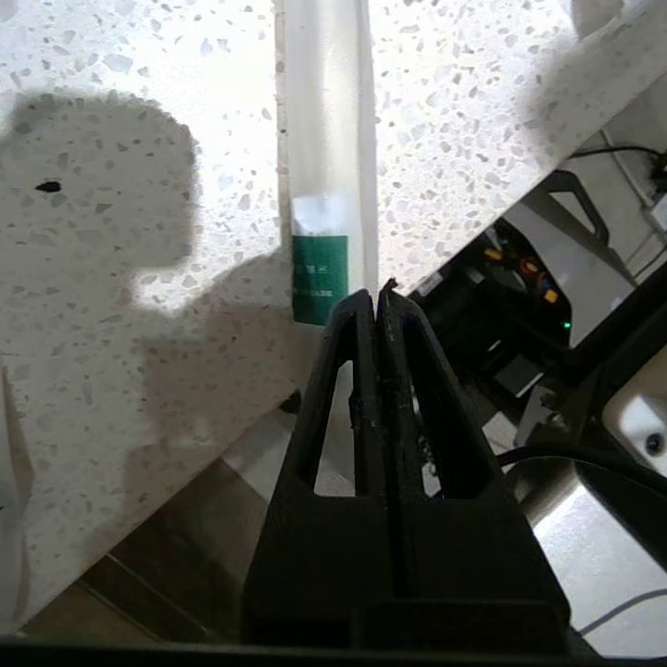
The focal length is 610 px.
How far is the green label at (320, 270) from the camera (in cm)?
18.7
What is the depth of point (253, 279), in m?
0.200
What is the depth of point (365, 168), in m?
0.182
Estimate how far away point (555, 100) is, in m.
0.212
